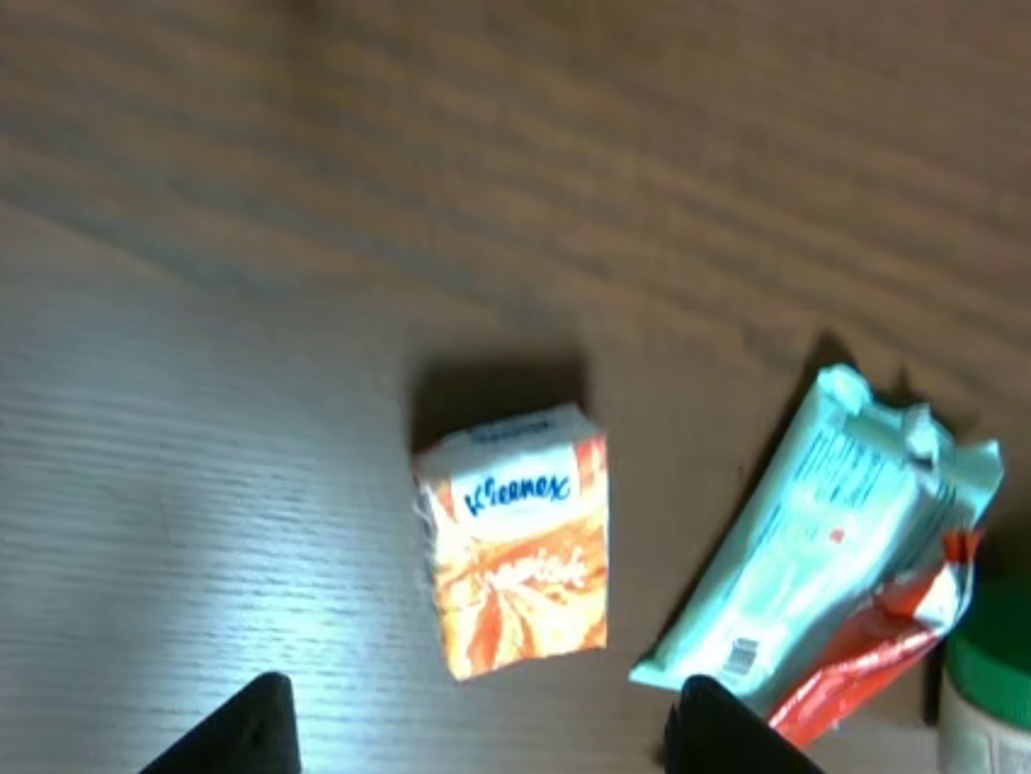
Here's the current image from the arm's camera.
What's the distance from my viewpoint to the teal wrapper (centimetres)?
Approximately 26.1cm.
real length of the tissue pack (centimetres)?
close to 7.2cm
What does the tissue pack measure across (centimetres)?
5.0cm, roughly.
